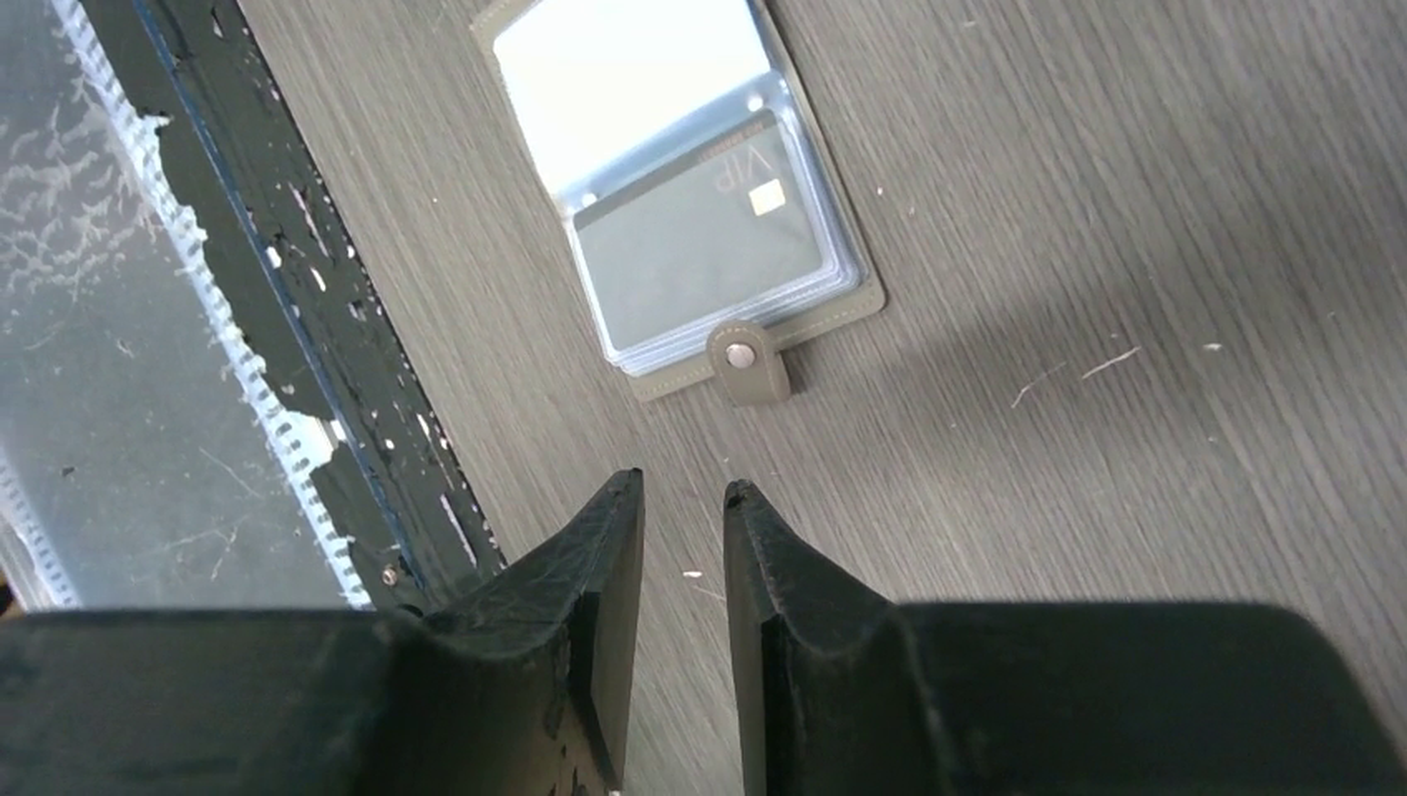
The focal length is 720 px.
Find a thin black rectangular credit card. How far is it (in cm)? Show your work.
Position in the image: (696, 239)
Edges: (669, 163), (723, 309)
Span in pixels = sqrt((723 - 669)^2 + (309 - 163)^2) = 156 px
Physical span ≈ 5.3 cm
Depth = focal length * physical span / span in pixels = 720 * 5.3 / 156 = 24.5 cm
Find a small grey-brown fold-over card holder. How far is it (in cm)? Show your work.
Position in the image: (652, 83)
Edges: (564, 231), (818, 128)
Span in pixels = sqrt((818 - 564)^2 + (231 - 128)^2) = 274 px
Physical span ≈ 9.9 cm
Depth = focal length * physical span / span in pixels = 720 * 9.9 / 274 = 26.0 cm
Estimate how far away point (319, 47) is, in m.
0.317
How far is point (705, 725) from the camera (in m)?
0.312
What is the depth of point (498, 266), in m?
0.301
